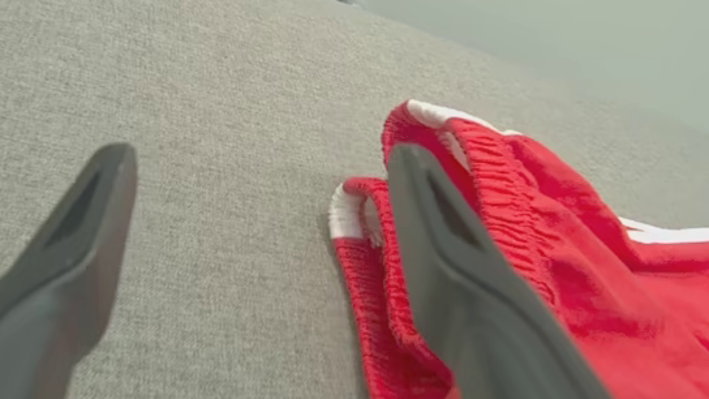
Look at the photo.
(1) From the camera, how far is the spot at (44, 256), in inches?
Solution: around 3.0 in
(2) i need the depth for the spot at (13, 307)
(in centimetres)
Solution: around 6.8 cm
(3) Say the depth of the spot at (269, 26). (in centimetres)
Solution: around 35.0 cm
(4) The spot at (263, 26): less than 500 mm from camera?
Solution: yes
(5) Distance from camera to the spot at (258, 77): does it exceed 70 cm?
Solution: no
